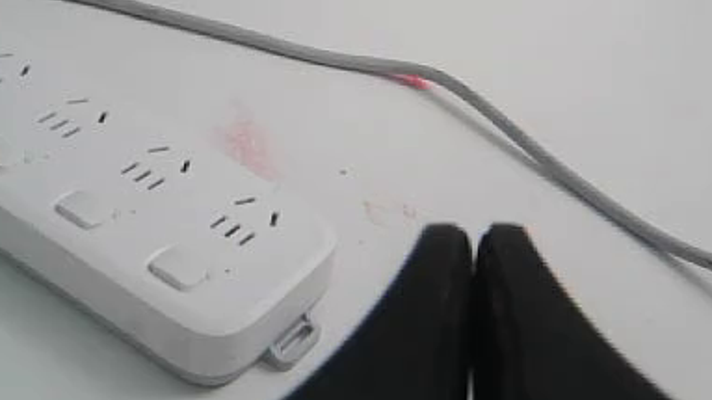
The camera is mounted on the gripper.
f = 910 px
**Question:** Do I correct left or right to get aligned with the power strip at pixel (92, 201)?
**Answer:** Left.

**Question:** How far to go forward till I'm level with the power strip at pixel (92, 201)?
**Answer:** 7.1 in.

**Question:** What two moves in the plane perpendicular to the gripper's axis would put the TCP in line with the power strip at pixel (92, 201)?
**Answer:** Left 4.9 in, down 3.0 in.

